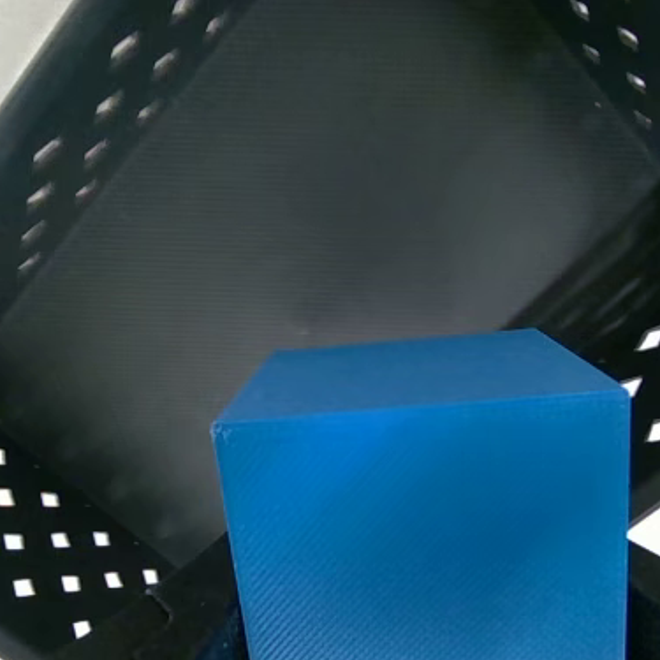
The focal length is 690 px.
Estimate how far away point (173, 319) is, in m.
0.175
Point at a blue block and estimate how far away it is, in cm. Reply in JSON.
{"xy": [428, 490], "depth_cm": 6.6}
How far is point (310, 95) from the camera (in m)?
0.158
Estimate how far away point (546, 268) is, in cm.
16.7
